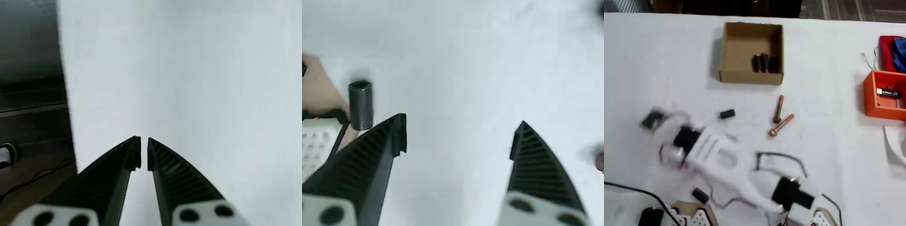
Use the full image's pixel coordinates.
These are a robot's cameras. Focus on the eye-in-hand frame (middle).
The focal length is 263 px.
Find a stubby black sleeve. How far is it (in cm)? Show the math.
Pixel: (360, 104)
Edge pixels: (360, 80), (361, 130)
Span in the image = sqrt((361 - 360)**2 + (130 - 80)**2) = 50 px
True span ~ 3.8 cm
Depth = focal length * true span / span in the image = 263 * 3.8 / 50 = 20.0 cm
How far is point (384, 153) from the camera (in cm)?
10.7
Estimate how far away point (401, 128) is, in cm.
13.0
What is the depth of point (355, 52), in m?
0.194
